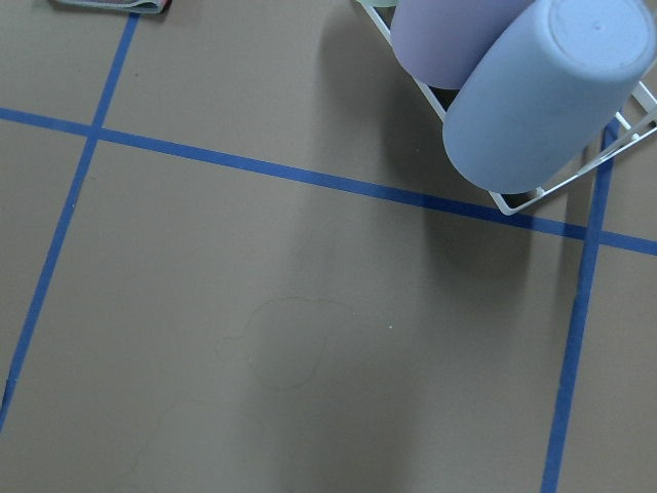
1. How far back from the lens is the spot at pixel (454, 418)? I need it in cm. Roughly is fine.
35 cm
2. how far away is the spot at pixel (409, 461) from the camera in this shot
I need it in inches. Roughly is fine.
14 in
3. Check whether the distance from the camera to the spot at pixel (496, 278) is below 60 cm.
yes
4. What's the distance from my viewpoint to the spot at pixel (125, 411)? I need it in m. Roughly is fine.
0.39 m
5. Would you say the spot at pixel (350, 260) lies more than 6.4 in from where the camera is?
yes
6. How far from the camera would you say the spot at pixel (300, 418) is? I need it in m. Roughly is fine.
0.37 m
